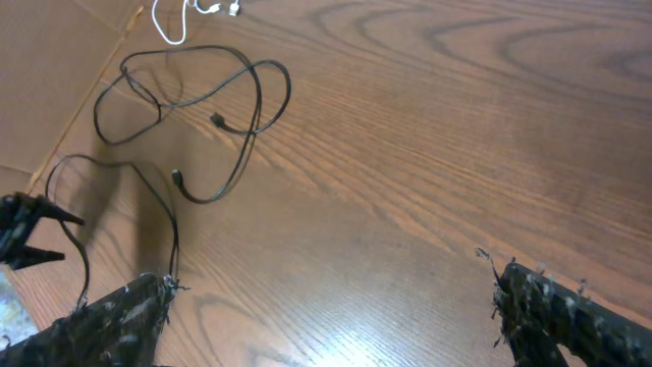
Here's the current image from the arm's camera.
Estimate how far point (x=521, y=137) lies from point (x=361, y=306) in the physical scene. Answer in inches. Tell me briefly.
Approximately 9.8 inches.
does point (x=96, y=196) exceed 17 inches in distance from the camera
yes
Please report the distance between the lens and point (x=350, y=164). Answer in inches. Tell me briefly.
16.6 inches or so.
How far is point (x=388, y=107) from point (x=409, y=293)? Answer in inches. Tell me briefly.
My estimate is 8.9 inches.
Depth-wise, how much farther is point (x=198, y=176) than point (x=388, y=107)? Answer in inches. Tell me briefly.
Roughly 4.3 inches farther from the camera.
